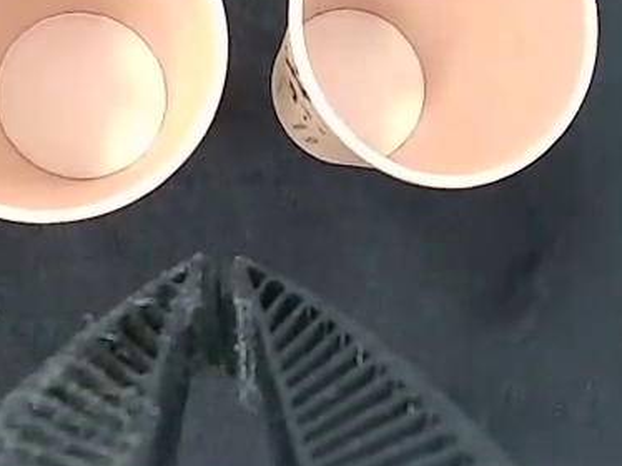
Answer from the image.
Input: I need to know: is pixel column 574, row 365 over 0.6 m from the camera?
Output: No.
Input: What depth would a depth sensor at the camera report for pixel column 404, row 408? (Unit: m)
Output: 0.10 m.
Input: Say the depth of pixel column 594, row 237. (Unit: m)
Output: 0.27 m.
